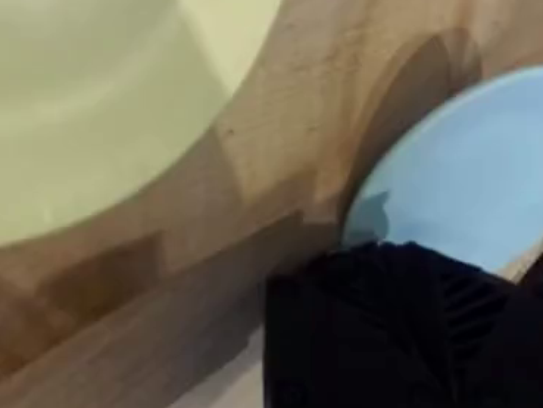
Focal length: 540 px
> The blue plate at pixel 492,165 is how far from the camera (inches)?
About 7.7 in.
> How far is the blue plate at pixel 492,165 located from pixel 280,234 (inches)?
About 3.4 in, straight-line.
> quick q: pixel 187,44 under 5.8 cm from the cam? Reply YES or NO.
NO
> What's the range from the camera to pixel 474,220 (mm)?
I'd say 207 mm.
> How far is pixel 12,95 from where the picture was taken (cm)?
It's 8.0 cm away.
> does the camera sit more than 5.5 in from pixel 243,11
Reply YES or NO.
NO
